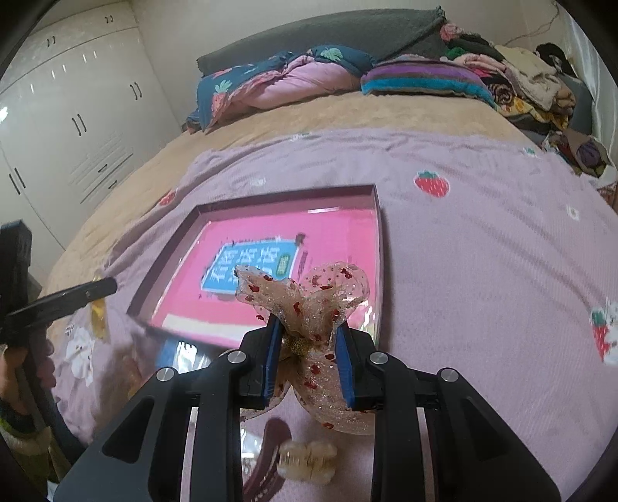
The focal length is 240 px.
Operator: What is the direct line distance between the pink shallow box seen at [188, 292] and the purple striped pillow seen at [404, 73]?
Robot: 1094 millimeters.
